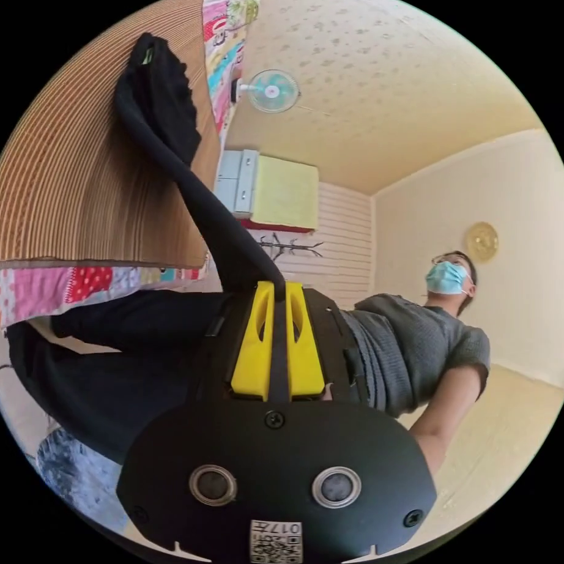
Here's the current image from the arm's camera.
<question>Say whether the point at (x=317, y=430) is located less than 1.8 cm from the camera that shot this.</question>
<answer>Nope.</answer>
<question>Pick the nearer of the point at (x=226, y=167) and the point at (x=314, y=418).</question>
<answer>The point at (x=314, y=418).</answer>
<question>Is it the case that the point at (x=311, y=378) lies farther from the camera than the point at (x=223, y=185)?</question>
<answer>Nope.</answer>
